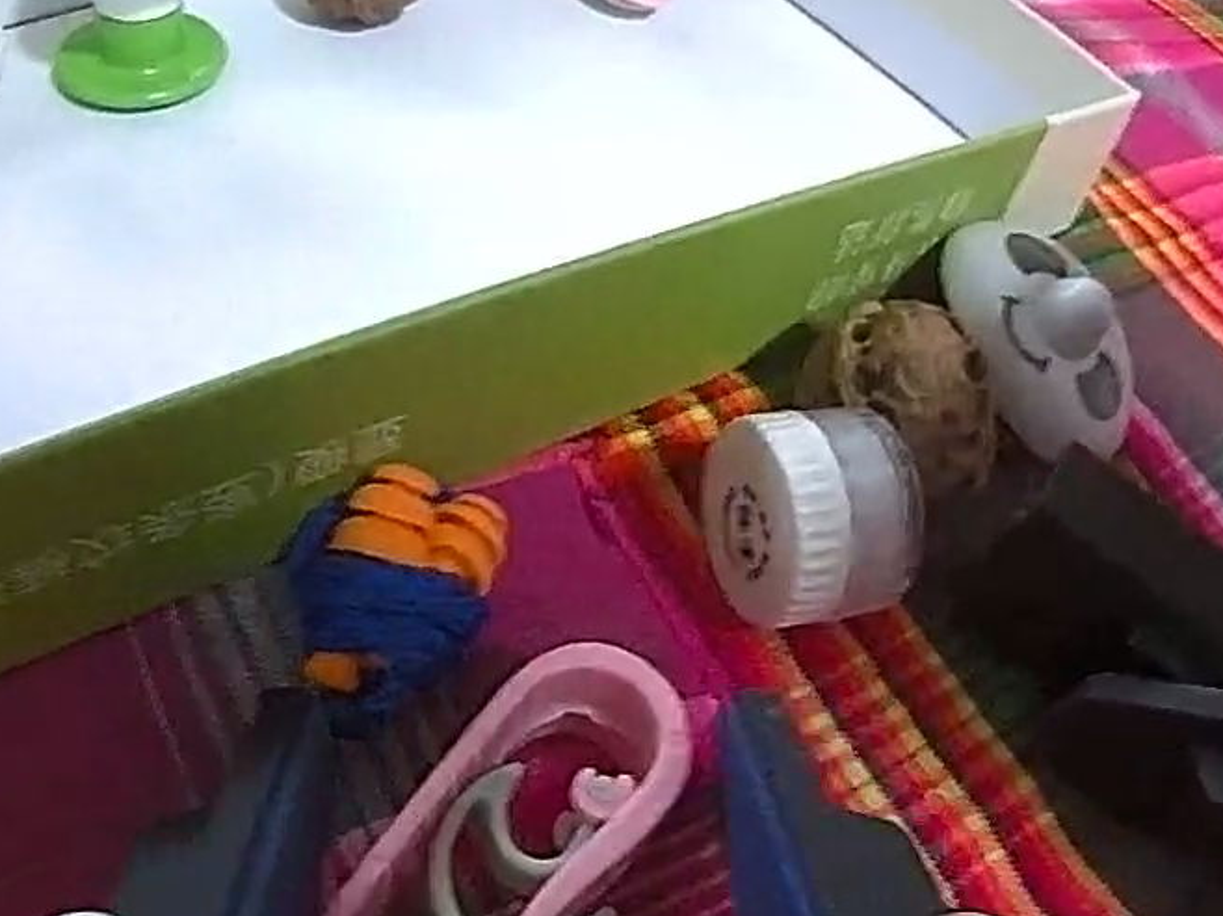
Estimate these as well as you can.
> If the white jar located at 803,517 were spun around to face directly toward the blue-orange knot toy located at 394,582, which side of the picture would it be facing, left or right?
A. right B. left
B. left
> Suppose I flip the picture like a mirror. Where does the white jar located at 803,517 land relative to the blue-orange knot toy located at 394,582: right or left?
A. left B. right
A. left
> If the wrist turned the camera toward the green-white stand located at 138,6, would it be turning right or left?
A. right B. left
B. left
